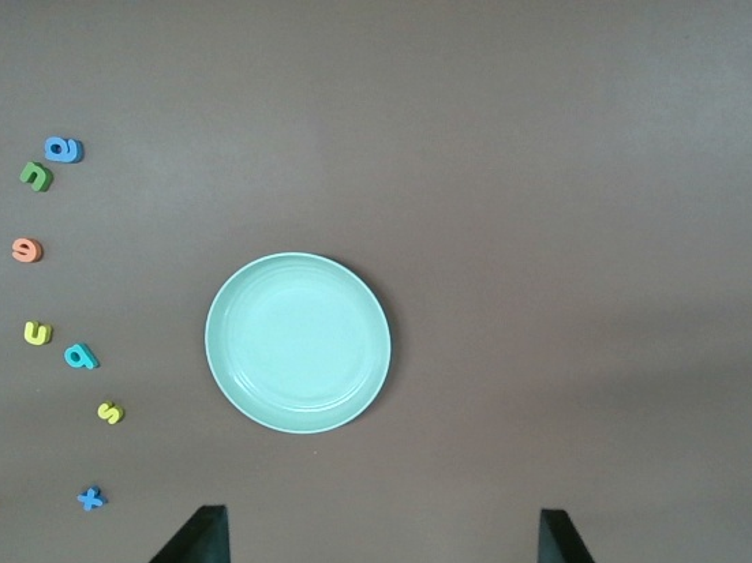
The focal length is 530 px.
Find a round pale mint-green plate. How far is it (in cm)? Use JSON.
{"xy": [298, 334], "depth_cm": 57.8}
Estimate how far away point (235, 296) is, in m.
0.560
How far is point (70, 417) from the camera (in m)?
0.612
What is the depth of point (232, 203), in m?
0.554
